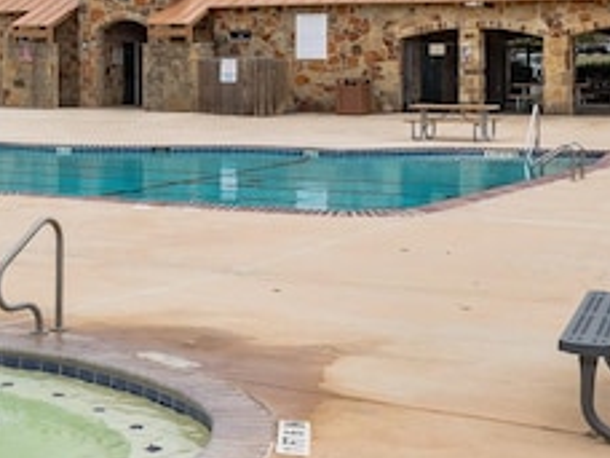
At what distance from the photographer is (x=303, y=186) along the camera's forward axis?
19197mm

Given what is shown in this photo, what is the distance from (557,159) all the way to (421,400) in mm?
16456

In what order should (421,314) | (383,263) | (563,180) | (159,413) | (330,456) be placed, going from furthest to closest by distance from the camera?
1. (563,180)
2. (383,263)
3. (421,314)
4. (159,413)
5. (330,456)

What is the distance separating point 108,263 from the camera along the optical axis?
10.0 meters

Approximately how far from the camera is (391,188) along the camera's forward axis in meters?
19.0

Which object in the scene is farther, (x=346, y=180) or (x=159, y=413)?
(x=346, y=180)

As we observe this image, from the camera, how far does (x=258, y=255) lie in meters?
10.5

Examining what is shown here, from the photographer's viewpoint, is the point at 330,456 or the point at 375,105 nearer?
the point at 330,456

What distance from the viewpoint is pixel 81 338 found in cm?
721

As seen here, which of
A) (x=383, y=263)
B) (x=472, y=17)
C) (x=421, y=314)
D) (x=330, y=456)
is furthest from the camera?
(x=472, y=17)

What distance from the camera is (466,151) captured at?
23.3 m

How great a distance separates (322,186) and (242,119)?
14.0 m

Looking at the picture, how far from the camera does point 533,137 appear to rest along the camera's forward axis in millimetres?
24345

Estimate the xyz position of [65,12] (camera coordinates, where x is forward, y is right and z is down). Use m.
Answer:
(37.28, -6.54, -5.96)

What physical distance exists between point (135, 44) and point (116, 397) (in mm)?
32881

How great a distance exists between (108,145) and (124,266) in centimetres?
1437

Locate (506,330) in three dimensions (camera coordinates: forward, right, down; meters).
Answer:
(7.77, 1.09, 0.56)

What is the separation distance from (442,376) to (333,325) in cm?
129

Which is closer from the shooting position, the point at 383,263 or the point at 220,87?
the point at 383,263

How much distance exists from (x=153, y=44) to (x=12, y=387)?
29.6 meters

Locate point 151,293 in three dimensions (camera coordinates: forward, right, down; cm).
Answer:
(879, -98, 41)

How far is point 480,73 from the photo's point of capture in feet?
110

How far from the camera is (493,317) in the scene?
8.17m
